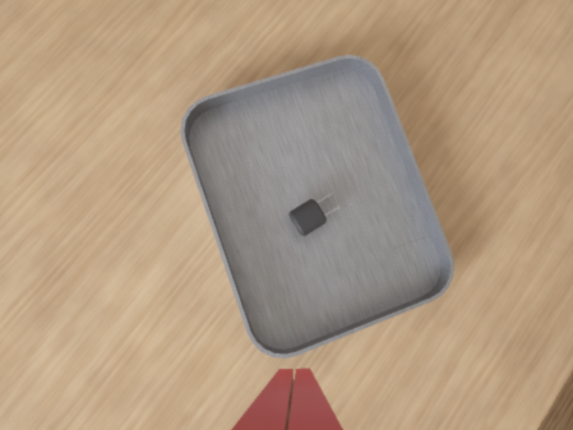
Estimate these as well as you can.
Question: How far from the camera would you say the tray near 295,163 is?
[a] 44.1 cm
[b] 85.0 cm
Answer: [a] 44.1 cm

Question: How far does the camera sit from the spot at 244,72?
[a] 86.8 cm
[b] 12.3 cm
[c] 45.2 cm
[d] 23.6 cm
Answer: [c] 45.2 cm

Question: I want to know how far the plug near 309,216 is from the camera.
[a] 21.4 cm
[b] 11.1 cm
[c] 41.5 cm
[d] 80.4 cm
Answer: [c] 41.5 cm

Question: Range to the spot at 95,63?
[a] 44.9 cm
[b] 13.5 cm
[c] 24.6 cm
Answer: [a] 44.9 cm

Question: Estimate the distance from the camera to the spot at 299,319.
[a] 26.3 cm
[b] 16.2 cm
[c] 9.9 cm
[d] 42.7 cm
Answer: [d] 42.7 cm

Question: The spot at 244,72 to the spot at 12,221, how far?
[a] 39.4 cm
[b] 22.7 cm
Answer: [b] 22.7 cm

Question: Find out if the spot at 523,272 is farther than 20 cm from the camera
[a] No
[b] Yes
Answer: [b] Yes

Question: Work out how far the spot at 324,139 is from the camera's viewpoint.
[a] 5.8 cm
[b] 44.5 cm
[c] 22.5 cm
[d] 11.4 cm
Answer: [b] 44.5 cm

